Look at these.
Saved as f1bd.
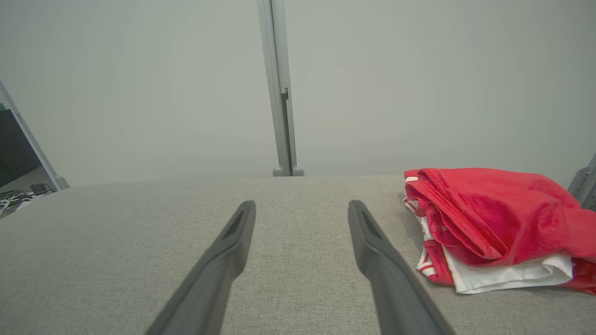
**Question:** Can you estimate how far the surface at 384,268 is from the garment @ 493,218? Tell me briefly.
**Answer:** roughly 24.6 centimeters

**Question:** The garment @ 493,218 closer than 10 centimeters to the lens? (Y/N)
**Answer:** N

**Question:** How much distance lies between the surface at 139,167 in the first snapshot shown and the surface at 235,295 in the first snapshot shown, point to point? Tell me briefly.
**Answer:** 87.9 centimeters

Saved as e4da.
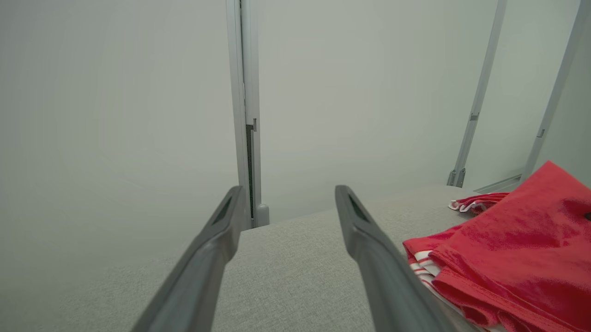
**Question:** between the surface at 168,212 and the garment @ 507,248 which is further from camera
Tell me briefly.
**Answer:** I'd go with the surface at 168,212.

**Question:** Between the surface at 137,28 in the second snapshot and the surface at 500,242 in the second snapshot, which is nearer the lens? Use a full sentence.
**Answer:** The surface at 500,242 in the second snapshot is nearer the lens.

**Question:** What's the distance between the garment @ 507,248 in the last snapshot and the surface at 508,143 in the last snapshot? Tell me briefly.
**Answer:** That's roughly 130.3 centimeters.

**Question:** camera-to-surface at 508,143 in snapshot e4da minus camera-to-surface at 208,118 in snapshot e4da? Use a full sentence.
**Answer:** The surface at 508,143 in snapshot e4da sits 59.5 centimeters further back.

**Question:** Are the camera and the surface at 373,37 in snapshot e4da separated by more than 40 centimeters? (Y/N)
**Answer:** Y

